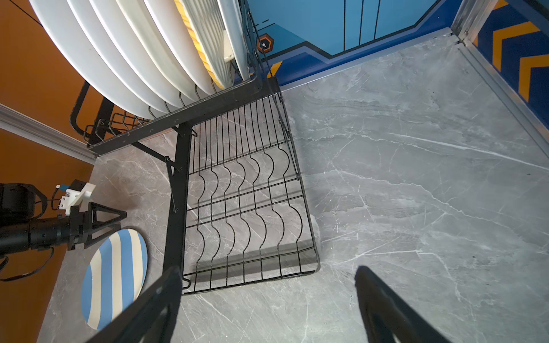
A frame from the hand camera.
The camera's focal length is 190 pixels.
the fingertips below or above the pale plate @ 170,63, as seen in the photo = below
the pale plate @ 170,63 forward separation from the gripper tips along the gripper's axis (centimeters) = 16
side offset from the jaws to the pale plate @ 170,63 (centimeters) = 10 left
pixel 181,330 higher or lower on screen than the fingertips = lower
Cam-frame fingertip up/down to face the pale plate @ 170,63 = up
